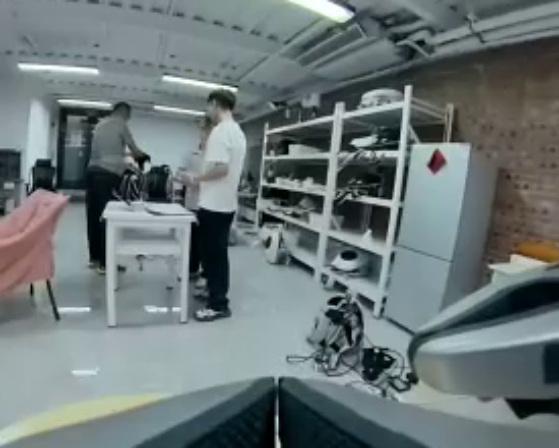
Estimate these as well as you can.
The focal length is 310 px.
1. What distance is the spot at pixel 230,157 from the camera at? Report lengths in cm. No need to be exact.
It's 205 cm away.
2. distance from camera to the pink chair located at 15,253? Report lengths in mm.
Looks like 1553 mm.
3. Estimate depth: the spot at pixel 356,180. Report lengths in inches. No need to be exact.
Close to 119 in.
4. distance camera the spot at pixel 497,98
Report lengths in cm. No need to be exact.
About 223 cm.
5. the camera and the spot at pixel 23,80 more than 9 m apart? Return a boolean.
false
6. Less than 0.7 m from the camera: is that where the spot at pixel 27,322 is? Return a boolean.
false
